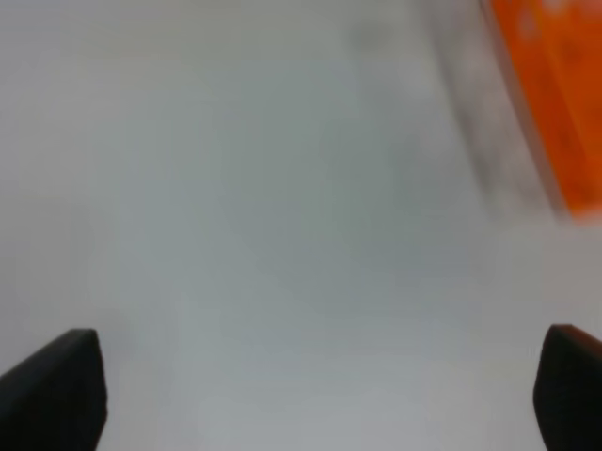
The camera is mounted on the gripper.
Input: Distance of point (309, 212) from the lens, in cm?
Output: 33.9 cm, roughly.
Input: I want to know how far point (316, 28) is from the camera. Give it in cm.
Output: About 35.9 cm from the camera.
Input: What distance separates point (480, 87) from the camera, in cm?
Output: That's 34.3 cm.
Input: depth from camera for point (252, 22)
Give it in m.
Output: It's roughly 0.363 m from the lens.
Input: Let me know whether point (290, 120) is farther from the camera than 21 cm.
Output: yes
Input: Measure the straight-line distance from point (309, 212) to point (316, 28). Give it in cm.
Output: My estimate is 11.7 cm.
